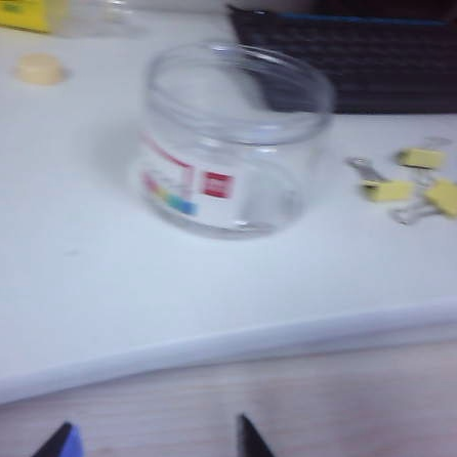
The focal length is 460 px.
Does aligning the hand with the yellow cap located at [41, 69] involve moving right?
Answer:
No.
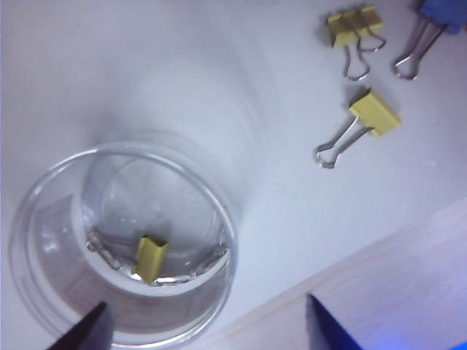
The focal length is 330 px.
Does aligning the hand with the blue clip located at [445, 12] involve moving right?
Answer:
Yes.
